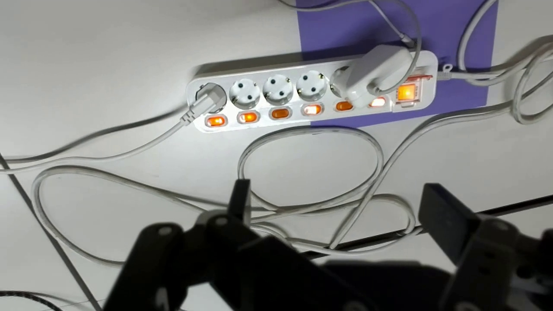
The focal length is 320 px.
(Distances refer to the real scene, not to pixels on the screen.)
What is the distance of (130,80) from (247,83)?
15.5cm

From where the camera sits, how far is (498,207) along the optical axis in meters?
0.540

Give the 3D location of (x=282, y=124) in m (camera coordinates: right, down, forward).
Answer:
(0.006, -0.043, 0.418)

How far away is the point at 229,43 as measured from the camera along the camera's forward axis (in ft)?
1.331

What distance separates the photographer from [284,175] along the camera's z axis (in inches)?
19.18

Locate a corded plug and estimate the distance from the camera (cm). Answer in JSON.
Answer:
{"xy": [205, 103], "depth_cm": 37.5}

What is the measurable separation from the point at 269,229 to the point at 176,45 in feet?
1.017

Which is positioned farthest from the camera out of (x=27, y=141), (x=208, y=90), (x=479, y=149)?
(x=479, y=149)

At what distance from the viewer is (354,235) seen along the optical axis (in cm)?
54.0

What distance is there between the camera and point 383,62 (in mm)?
314

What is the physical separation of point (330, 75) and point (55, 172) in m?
0.410

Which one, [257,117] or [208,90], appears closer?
[208,90]

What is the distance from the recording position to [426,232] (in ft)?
1.805

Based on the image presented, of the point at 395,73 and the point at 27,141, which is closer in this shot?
the point at 395,73

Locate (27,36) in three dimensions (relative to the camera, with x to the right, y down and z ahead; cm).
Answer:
(-30.6, -14.7, 38.7)

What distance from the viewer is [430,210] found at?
0.497 feet

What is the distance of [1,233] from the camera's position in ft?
1.626

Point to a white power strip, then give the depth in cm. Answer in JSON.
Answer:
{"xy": [297, 113], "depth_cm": 41.2}

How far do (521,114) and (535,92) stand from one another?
0.034m
